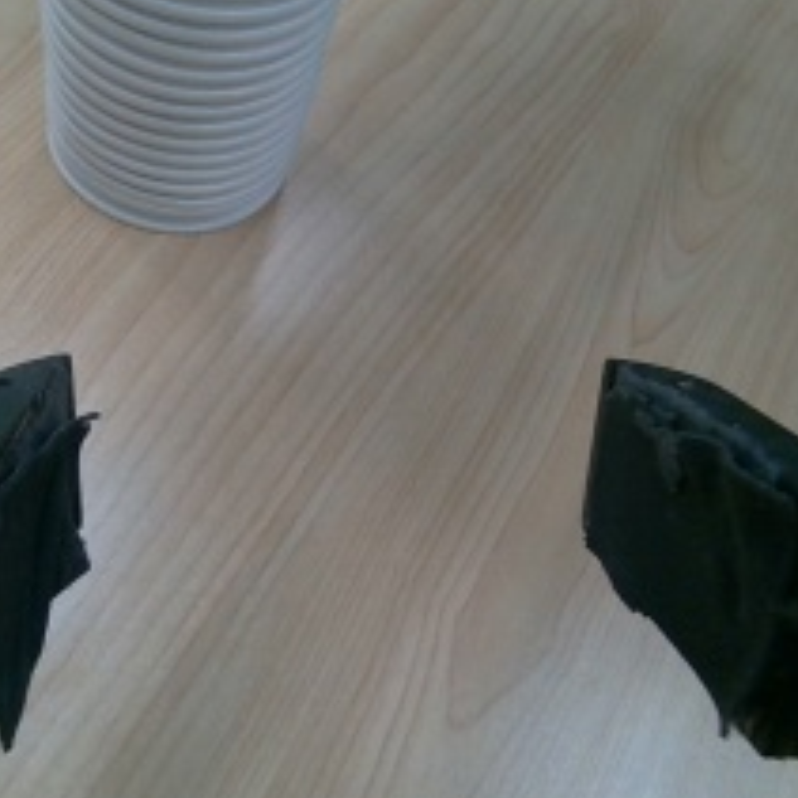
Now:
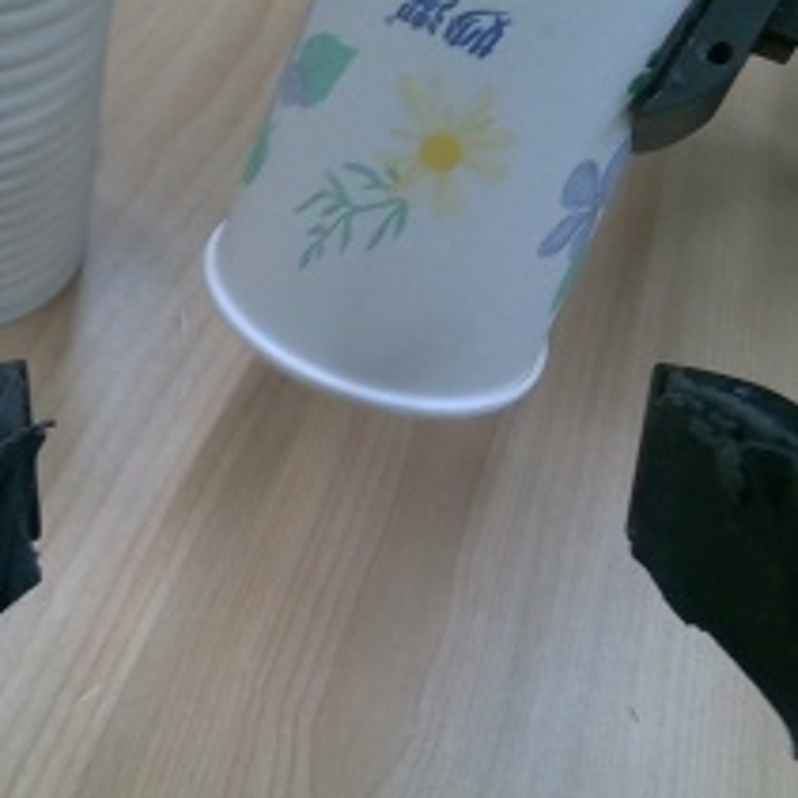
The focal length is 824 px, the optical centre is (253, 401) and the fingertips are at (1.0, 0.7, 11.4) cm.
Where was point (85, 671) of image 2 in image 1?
[255, 536]
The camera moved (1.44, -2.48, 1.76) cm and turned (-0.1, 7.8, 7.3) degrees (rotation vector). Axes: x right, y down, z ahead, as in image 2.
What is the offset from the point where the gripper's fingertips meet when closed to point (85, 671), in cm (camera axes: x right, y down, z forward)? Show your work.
Same point in image 1: (255, 536)
Lens distortion: small
With the camera's turn undone = (255, 536) rotated by (0.1, -7.8, -7.3) degrees = (160, 541)
Disparity in y = 541 − 671 = -130 px
Pixels from centre = 541 − 401 = 140 px
Depth = (focal length × move down − pixels from centre × move ahead) ÷ disparity = (824 × (-2.48) − 140 × 1.76) ÷ (-130) = (-2043.52 − 246.4) ÷ (-130) = -2289.92 ÷ (-130) = 17.6 cm
Right of the camera = (x − centre x) × depth ÷ focal length = (85 − 253) × 17.6 ÷ 824 = -3.6 cm
Down from the camera = (y − centre y) × depth ÷ focal length = (671 − 401) × 17.6 ÷ 824 = 5.8 cm
From the fingertips = (right, down, depth) − fingertips = (-3.6, 5.8, 17.6) − (1.0, 0.7, 11.4) = (-4.6, 5.1, 6.2) cm
Between the fingers? no
